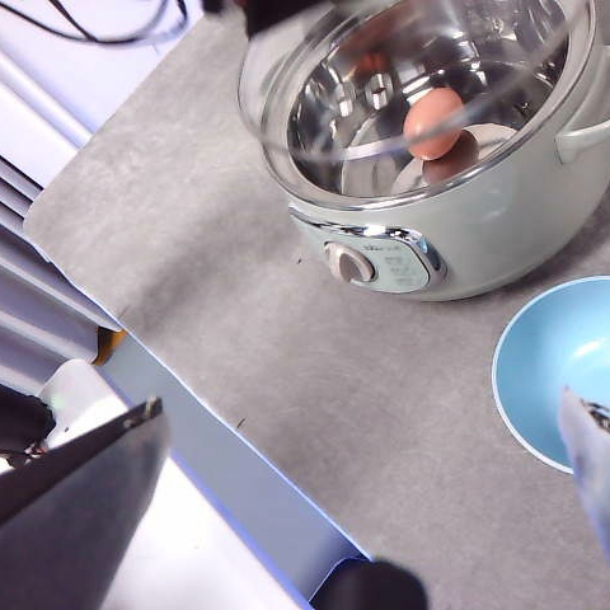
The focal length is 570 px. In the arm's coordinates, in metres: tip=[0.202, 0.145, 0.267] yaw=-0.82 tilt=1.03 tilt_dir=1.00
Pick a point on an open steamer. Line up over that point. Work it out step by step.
Open steamer: at (487, 243)
Spot straight below the gripper: (527, 588)
Error right in the picture ≈ 0.013 m (as if seen from straight overhead; perspective puts the point's pixel left of the landing spot)
Error up in the picture ≈ 0.186 m
Picture right, in the arm's axes = (cos(yaw), sin(yaw)) = (cos(-0.82), sin(-0.82)) = (0.682, -0.731)
Picture up, in the arm's axes = (-sin(yaw), cos(yaw)) = (0.731, 0.682)
Move = error right × picture right + error up × picture up = 0.013 × (0.682, -0.731) + 0.186 × (0.731, 0.682) = (0.145, 0.117) m
Goal = tip + move = (0.202, 0.145) + (0.145, 0.117) = (0.347, 0.262) m
Distance to move = √(0.145² + 0.117²) = 0.186 m
Lined up already (within 0.02 m)? 0.186 ≥ 0.02, so no
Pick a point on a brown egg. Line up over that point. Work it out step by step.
Brown egg: at (432, 123)
Spot straight below the gripper: (527, 588)
Error right in the picture ≈ -0.011 m
Error up in the picture ≈ 0.291 m
Picture right, in the arm's axes = (cos(yaw), sin(yaw)) = (cos(-0.82), sin(-0.82)) = (0.682, -0.731)
Picture up, in the arm's axes = (-sin(yaw), cos(yaw)) = (0.731, 0.682)
Move = error right × picture right + error up × picture up = -0.011 × (0.682, -0.731) + 0.291 × (0.731, 0.682) = (0.205, 0.207) m
Goal = tip + move = (0.202, 0.145) + (0.205, 0.207) = (0.407, 0.352) m
Distance to move = √(0.205² + 0.207²) = 0.291 m
Lined up already (within 0.02 m)? 0.291 ≥ 0.02, so no
